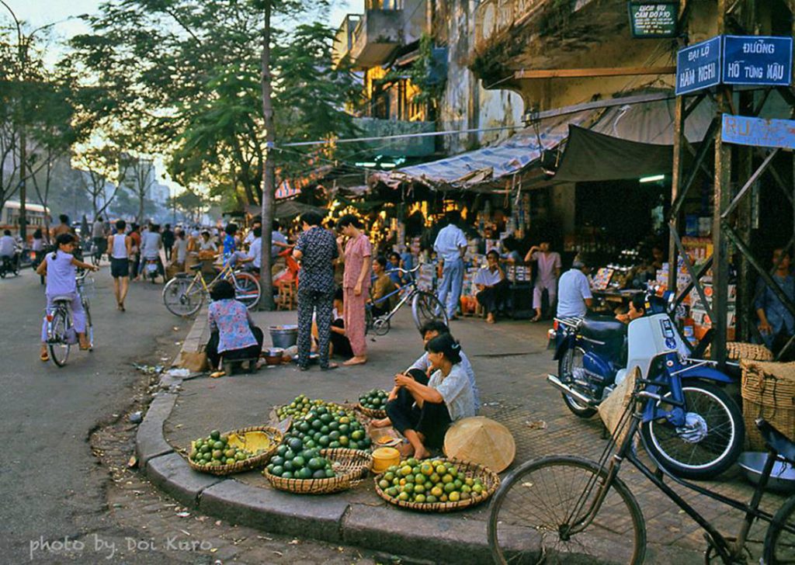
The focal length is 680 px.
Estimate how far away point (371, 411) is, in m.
6.00
